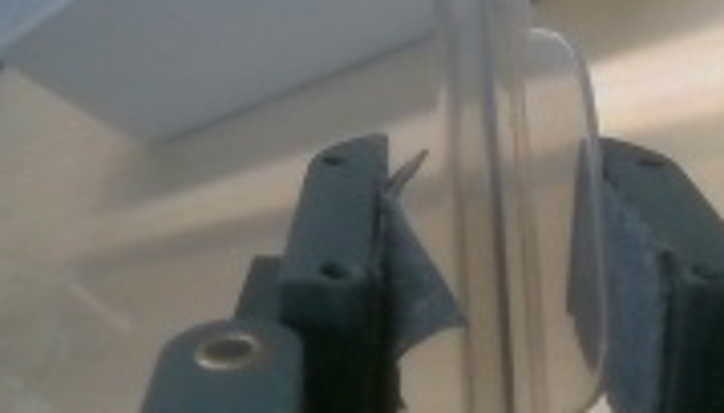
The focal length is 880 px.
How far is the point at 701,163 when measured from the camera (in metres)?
0.191

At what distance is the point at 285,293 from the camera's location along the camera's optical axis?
0.076 meters

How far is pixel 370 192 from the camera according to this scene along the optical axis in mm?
91

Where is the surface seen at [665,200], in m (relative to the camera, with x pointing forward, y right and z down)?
(0.085, 0.030, -0.001)

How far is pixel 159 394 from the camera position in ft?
0.219

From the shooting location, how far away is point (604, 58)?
0.747 feet

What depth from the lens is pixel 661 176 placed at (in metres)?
0.091

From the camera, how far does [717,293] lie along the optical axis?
71 mm

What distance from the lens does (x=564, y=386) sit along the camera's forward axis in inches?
3.60

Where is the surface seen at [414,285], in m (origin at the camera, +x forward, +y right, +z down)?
(0.087, 0.005, 0.008)

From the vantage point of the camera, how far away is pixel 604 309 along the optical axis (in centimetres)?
8.9
